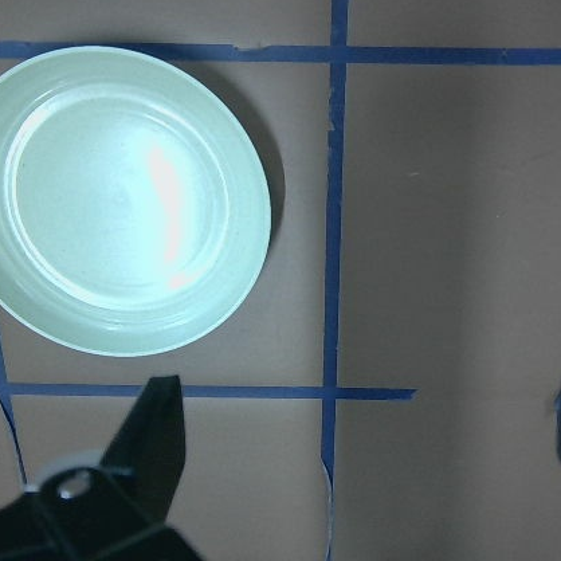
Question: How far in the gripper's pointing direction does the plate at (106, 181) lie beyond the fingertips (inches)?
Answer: Approx. 9.7 in.

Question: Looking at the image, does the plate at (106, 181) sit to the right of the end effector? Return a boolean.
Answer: false

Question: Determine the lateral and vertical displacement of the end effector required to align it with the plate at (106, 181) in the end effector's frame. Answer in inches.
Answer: 6.1 in left / 0.9 in up.

